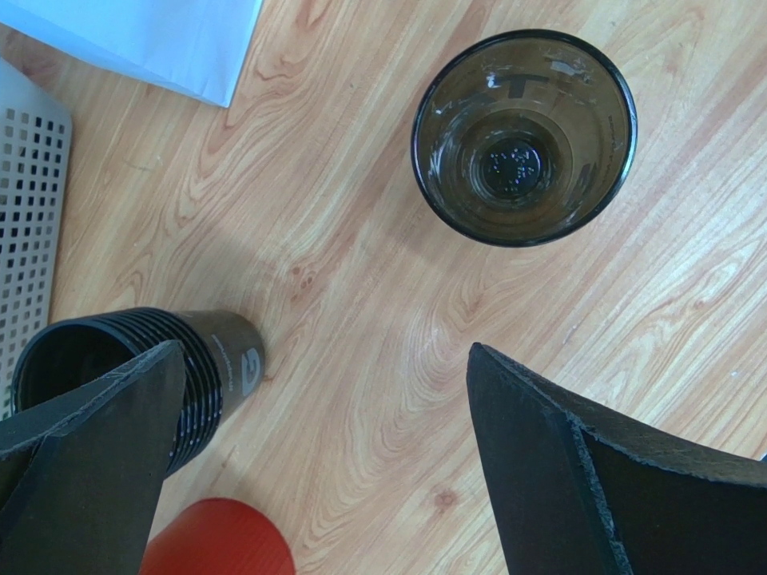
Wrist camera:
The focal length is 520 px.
- Ignoring the half of the frame that the glossy dark lidless cup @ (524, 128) is missing from, which half remains to look at, left or right?
- right
- In a sideways sweep starting at the far right edge of the camera view, does the gripper line up with the glossy dark lidless cup after or before its current spot?
- before
